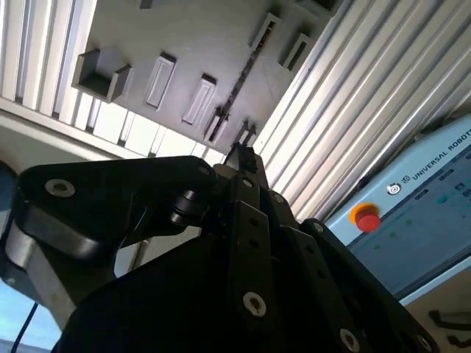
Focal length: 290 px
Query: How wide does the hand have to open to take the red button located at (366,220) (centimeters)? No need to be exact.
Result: The red button located at (366,220): about 3 centimeters.
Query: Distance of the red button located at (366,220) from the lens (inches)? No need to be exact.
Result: I'd say 14 inches.
